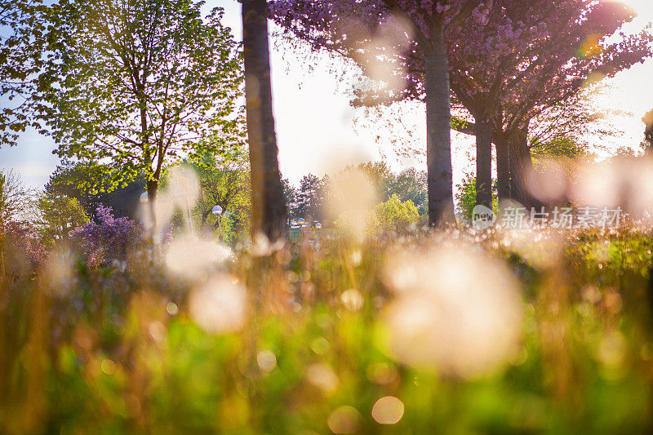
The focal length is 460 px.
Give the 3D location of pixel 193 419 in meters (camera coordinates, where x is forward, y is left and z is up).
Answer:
(1.33, 0.39, -0.59)

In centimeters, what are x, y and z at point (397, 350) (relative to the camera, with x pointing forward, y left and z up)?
(169, -26, -49)

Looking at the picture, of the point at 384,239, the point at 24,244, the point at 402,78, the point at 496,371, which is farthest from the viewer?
the point at 24,244

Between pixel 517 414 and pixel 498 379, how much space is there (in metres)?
0.34

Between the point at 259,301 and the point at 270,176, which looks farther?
the point at 270,176

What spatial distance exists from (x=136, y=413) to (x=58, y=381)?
0.85m

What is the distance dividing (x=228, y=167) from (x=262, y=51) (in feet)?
158

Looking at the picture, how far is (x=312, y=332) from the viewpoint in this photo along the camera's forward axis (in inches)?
88.7

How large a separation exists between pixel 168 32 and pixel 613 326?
1968 cm

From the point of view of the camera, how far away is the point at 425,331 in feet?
5.73

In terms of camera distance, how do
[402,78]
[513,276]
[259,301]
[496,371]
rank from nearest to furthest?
1. [496,371]
2. [259,301]
3. [513,276]
4. [402,78]

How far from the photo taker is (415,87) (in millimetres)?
16062

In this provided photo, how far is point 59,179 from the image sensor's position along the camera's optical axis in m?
17.6

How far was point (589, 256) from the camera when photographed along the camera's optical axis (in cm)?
595

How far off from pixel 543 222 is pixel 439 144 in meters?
4.52

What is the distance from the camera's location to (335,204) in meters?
68.1

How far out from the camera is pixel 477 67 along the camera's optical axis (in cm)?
1436

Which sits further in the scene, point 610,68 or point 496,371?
point 610,68

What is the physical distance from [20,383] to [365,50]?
13089mm

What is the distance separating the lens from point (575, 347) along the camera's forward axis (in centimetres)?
168

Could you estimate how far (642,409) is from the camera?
3.76 ft

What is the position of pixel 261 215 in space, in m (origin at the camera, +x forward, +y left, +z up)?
(7.37, 1.04, 0.04)
